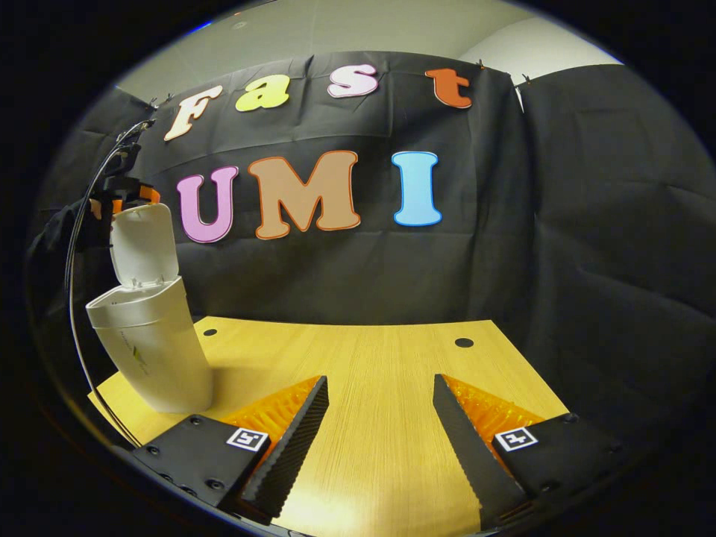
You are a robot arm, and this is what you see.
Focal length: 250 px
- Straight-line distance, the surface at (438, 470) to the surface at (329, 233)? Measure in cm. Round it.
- 74 cm.
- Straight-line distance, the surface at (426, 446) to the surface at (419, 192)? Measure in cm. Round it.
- 75 cm.
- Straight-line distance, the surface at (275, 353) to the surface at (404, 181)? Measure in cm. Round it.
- 69 cm.
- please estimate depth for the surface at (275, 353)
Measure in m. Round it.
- 0.60 m.
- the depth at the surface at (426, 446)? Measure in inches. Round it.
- 11 in.
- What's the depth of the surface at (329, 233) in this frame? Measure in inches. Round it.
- 30 in.
